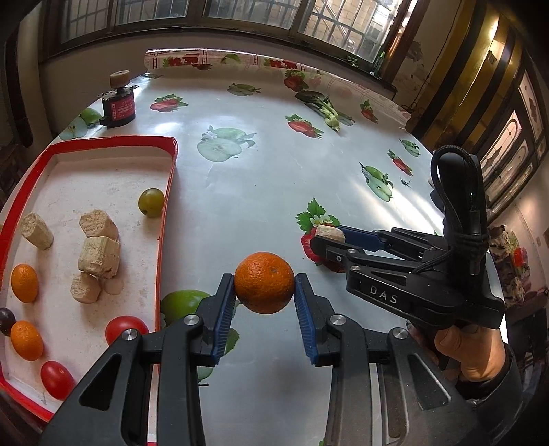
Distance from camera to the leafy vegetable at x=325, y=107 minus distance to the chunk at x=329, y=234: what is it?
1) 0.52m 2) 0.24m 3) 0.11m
2) 0.24m
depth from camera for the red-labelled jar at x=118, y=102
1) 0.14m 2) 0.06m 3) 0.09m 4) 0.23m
4) 0.23m
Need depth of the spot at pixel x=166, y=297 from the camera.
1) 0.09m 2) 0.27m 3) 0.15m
3) 0.15m
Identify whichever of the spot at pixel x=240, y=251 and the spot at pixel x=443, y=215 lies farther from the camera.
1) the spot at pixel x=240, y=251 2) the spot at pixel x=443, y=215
2) the spot at pixel x=443, y=215
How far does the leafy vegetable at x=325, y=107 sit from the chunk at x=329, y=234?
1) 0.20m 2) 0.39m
2) 0.39m
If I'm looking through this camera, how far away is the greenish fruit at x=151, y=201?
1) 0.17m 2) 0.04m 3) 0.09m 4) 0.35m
1) 0.17m
